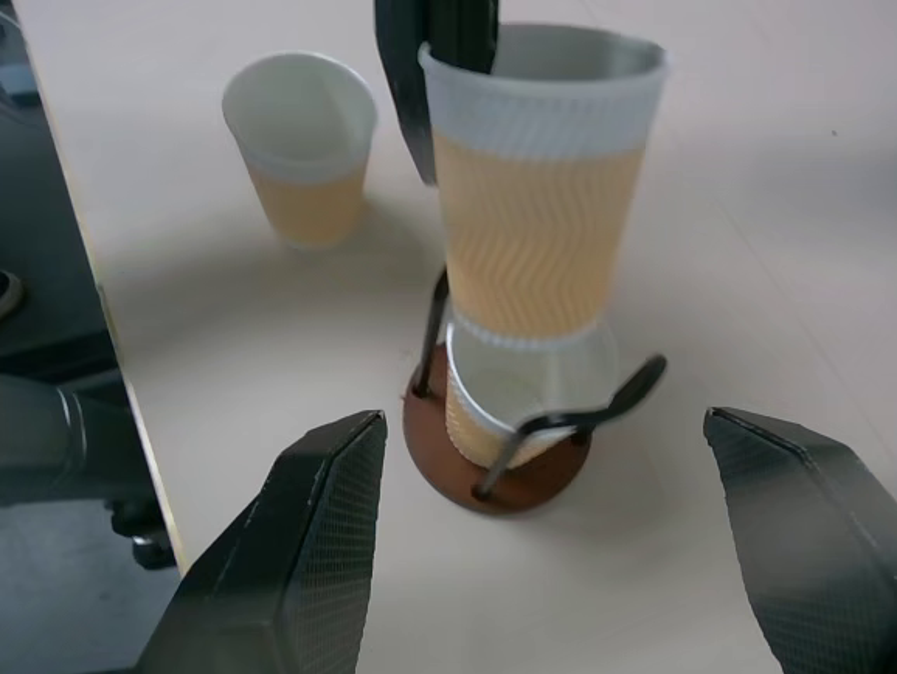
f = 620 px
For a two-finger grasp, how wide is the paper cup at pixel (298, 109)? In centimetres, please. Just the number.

6.8

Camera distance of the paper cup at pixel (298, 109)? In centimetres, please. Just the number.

32.9

